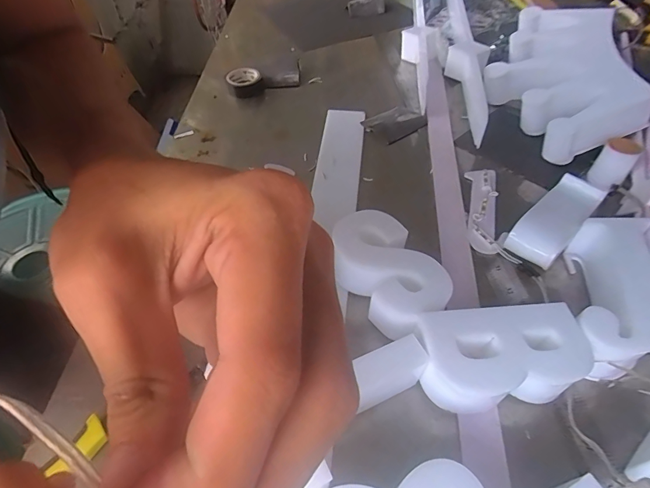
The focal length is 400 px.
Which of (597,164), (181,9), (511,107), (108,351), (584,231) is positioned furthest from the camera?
(181,9)

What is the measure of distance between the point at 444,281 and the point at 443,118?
31.1 centimetres

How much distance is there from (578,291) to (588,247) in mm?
41

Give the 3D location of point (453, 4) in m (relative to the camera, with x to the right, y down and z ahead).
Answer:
(0.241, -0.448, 0.750)

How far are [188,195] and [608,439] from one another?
32.8 cm

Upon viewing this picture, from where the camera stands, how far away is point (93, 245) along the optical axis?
99 millimetres

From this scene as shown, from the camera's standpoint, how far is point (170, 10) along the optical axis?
87.41 inches

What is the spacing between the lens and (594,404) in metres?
0.301

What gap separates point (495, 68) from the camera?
57.5 cm

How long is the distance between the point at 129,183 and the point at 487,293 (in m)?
0.322

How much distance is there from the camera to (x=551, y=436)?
0.275 metres

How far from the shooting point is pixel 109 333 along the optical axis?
9.5 cm

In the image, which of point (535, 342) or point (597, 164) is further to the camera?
point (597, 164)

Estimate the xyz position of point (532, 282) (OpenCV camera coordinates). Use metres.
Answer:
(0.185, 0.035, 0.358)

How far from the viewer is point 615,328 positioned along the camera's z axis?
27.8 centimetres

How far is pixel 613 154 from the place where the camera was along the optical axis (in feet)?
1.411

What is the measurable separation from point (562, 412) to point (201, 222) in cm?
29.9

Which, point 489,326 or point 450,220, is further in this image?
point 450,220

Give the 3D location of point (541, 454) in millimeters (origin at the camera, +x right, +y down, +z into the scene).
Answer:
(145, 140, 267)

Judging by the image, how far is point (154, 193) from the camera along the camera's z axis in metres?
0.107

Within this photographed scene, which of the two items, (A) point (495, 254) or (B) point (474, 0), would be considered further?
(B) point (474, 0)

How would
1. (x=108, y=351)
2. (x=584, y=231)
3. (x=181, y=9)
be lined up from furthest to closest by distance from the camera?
(x=181, y=9)
(x=584, y=231)
(x=108, y=351)

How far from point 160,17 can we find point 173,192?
8.606 ft
